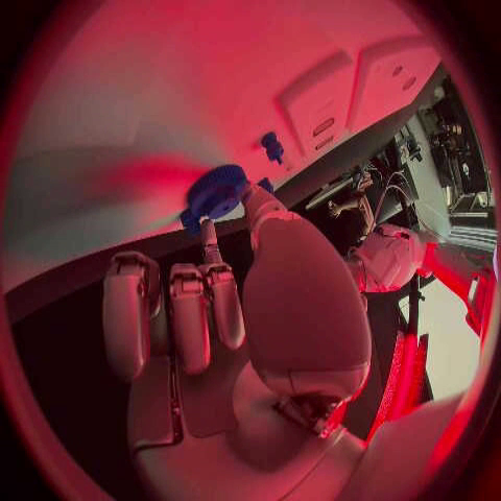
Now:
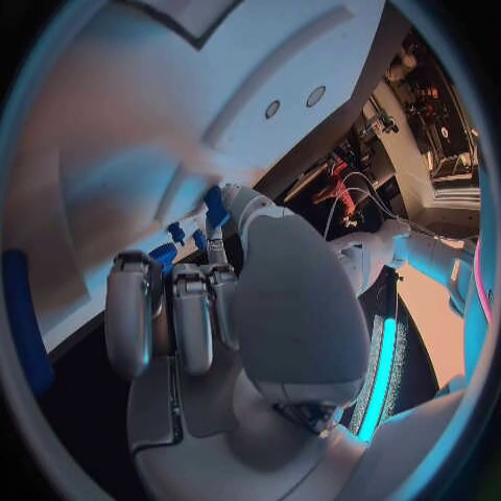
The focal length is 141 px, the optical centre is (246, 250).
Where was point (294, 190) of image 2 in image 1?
[317, 199]
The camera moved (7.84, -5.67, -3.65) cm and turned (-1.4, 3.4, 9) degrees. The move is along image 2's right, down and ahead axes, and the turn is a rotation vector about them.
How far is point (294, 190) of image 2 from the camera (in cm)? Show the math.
Match in image 1: (317, 199)
Lens distortion: too large to triangulate
Depth by eye ≈ 149.3 cm
